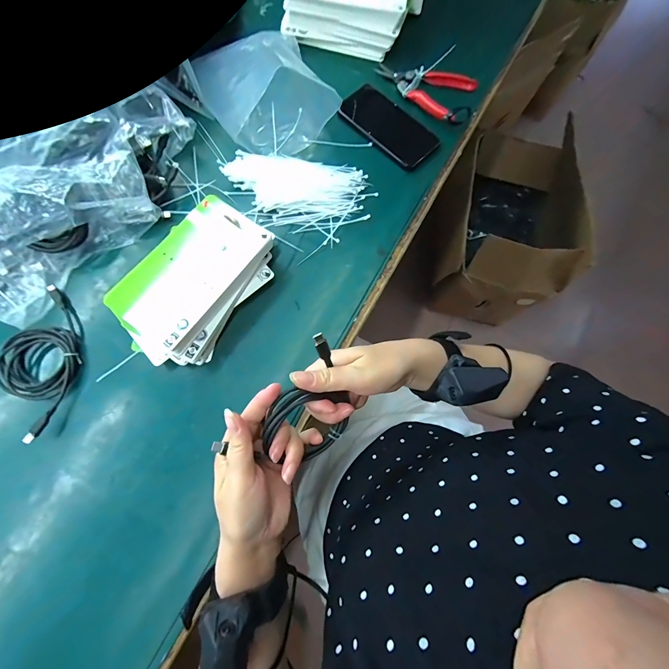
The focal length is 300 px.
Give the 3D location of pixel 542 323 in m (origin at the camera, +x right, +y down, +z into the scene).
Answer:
(1.076, -0.056, 1.565)

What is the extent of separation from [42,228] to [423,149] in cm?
48.8

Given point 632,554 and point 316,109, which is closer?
point 632,554

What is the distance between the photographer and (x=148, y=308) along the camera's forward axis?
339mm

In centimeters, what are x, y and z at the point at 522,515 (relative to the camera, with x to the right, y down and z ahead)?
(13.5, 13.0, 21.8)

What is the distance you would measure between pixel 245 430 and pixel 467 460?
0.684ft

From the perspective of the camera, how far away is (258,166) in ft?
1.425

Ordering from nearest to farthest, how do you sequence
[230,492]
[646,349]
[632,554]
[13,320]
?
[632,554] < [230,492] < [13,320] < [646,349]

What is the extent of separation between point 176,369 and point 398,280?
94.6 centimetres

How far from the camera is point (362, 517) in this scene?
12.08 inches

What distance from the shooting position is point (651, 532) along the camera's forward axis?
17.9cm

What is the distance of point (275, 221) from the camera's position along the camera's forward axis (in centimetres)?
42.6

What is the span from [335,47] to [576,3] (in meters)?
1.192

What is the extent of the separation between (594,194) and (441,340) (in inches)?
60.60

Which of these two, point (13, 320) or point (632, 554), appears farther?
point (13, 320)

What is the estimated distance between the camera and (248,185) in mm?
435

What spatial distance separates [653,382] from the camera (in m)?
1.383

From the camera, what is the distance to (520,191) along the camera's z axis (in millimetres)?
1152

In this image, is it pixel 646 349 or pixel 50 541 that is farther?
pixel 646 349

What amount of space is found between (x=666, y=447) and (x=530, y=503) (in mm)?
96

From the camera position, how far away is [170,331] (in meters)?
0.331

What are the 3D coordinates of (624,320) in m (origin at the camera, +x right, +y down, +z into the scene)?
(1.354, -0.063, 1.412)

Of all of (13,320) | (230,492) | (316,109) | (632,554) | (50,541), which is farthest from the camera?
(316,109)
